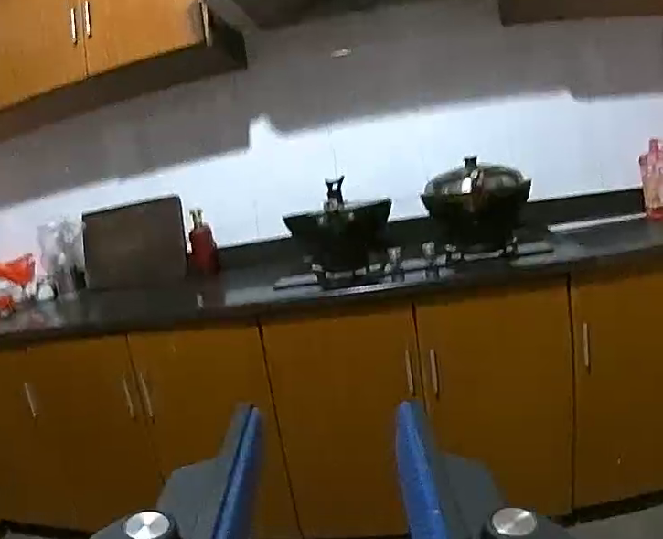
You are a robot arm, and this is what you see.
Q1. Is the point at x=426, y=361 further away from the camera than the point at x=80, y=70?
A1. No.

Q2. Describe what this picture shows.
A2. A gripper with blue-lined fingers faces a kitchen with wooden cabinets, a dark counter, and two pans on a stove against a light wall.

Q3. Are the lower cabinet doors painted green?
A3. No, they're orange-brown.

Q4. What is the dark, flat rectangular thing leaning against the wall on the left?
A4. It looks like a cutting board.

